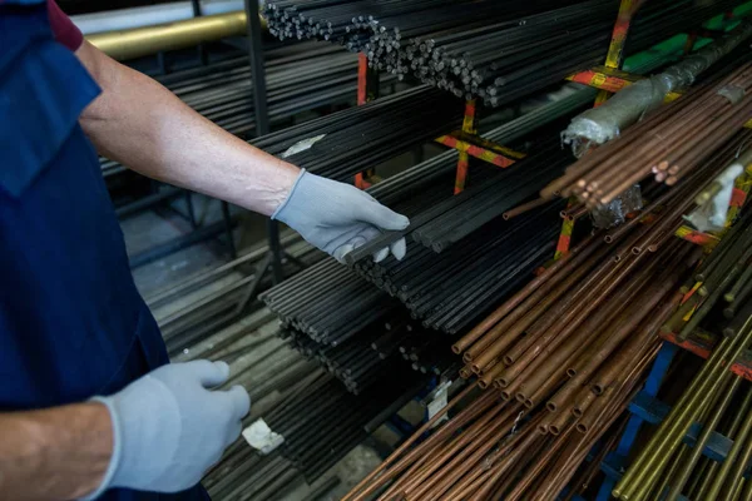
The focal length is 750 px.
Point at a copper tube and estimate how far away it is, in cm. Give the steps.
Pixel: (573, 322)
Edges: (523, 383), (677, 243)
Span in pixels = √((677 − 523)² + (383 − 243)²) = 208 px
Real span ≈ 28.9 cm
Depth = focal length × real span / span in pixels = 750 × 28.9 / 208 = 104.2 cm
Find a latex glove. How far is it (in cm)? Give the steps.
Pixel: (172, 426)
Edges: (88, 497), (228, 376)
Span in pixels = √((228 − 88)² + (497 − 376)²) = 185 px
Real span ≈ 20.2 cm
Depth = focal length × real span / span in pixels = 750 × 20.2 / 185 = 81.9 cm
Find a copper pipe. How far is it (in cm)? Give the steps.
Pixel: (529, 315)
Edges: (474, 363), (604, 248)
Span in pixels = √((604 − 474)² + (363 − 248)²) = 174 px
Real span ≈ 24.7 cm
Depth = focal length × real span / span in pixels = 750 × 24.7 / 174 = 106.5 cm
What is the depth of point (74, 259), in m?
0.79
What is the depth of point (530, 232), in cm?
128.1
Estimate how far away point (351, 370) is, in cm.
128.5
